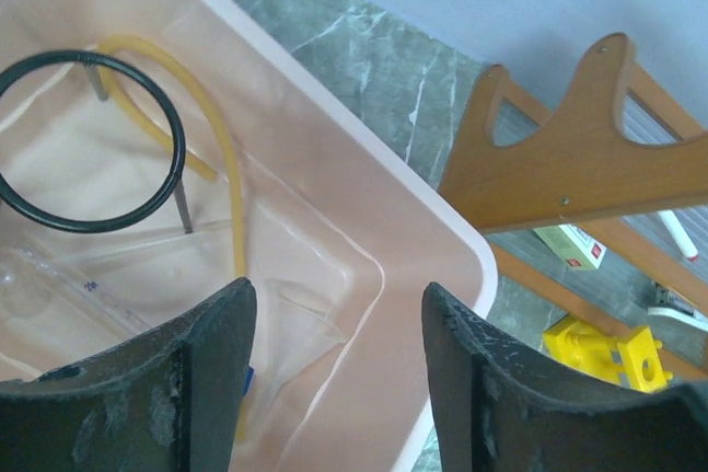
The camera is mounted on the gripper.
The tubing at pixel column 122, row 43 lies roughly twenty-two centimetres from the fingertips.
